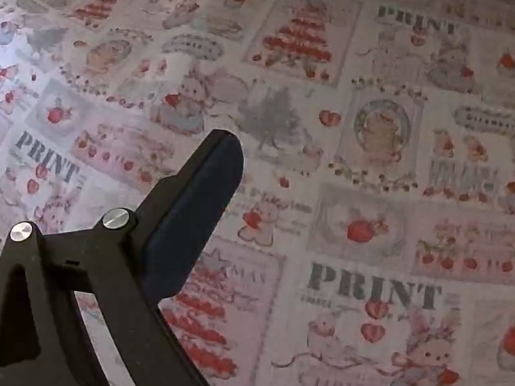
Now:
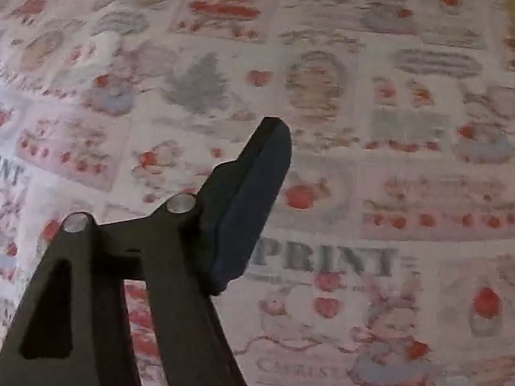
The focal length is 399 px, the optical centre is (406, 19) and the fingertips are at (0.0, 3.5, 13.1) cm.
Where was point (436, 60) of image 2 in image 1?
[491, 119]
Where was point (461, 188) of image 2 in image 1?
[504, 238]
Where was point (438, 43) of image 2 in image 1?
[495, 103]
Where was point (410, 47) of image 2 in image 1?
[469, 104]
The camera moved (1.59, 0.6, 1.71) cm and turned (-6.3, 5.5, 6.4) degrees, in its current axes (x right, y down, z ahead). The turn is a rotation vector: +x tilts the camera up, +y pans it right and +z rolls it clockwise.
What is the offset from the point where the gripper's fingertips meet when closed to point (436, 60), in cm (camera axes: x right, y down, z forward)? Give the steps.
Same point in image 1: (491, 119)
Lens distortion: too large to triangulate
Depth ≈ 20.0 cm
Right of the camera = (x - centre x) · depth / focal length = (436 - 406) · 20.0 / 399 = 1.5 cm
Down from the camera = (y - centre y) · depth / focal length = (60 - 19) · 20.0 / 399 = 2.1 cm
Offset = (right, down, depth) - fingertips = (1.5, 2.1, 20.0) - (0.0, 3.5, 13.1) = (1.5, -1.4, 6.9) cm
Between the fingers? no
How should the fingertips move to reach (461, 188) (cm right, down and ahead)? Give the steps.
Same point in image 1: (504, 238)
Lens distortion: too large to triangulate
Depth ≈ 15.4 cm
Right of the camera ≈ 2.3 cm
Down from the camera ≈ 7.0 cm
Offset = (right, down, depth) - fingertips = (2.3, 7.0, 15.4) - (0.0, 3.5, 13.1) = (2.3, 3.5, 2.3) cm
Between the fingers? no
